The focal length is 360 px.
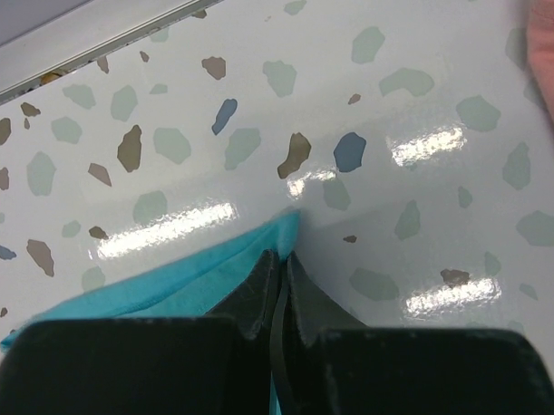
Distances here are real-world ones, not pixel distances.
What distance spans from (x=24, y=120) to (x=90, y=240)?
64 mm

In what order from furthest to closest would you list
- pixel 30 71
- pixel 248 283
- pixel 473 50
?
pixel 30 71 > pixel 473 50 > pixel 248 283

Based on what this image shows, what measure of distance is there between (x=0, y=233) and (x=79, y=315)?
58 mm

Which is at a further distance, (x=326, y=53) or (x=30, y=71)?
(x=30, y=71)

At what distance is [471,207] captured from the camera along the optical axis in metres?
0.136

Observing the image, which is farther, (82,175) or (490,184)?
(82,175)

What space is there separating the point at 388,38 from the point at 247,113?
6.1cm

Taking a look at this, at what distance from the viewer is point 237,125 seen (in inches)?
5.88

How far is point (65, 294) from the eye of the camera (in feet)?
0.584

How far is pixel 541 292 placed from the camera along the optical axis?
13.4cm

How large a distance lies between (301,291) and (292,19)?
0.105m

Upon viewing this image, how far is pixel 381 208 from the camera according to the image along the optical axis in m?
0.142

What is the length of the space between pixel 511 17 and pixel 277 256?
12.0 cm

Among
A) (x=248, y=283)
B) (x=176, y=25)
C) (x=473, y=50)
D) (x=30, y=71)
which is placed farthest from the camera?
(x=30, y=71)

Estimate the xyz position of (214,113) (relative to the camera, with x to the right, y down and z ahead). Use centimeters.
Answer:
(-2.6, -3.9, 15.1)

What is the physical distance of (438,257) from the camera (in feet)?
0.461

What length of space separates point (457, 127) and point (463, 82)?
0.054 feet

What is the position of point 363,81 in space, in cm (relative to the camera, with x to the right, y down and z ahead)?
(3.3, -4.9, 13.7)

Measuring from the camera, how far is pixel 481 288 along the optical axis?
0.455 ft

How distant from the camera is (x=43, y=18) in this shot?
0.576 ft

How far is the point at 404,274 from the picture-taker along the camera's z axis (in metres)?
0.144

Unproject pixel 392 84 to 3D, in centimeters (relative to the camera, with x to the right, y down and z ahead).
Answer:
(4.4, -4.7, 13.6)

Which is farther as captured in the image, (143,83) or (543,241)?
(143,83)
